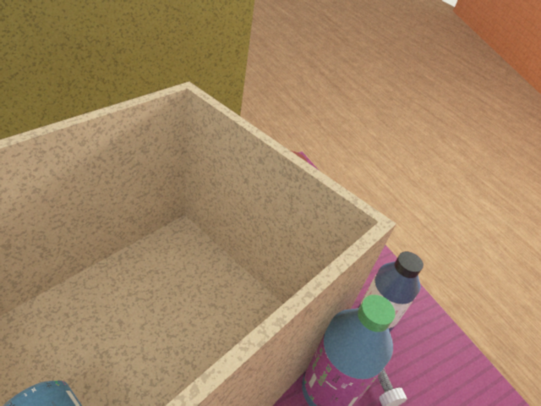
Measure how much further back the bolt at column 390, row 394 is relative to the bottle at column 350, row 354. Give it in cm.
approx. 8.5 cm

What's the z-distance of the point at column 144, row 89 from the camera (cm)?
approx. 87.1 cm

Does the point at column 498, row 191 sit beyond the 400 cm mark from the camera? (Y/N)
N

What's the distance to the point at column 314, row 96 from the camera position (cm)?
approx. 276.9 cm

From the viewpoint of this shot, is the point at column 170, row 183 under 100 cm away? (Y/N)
Y

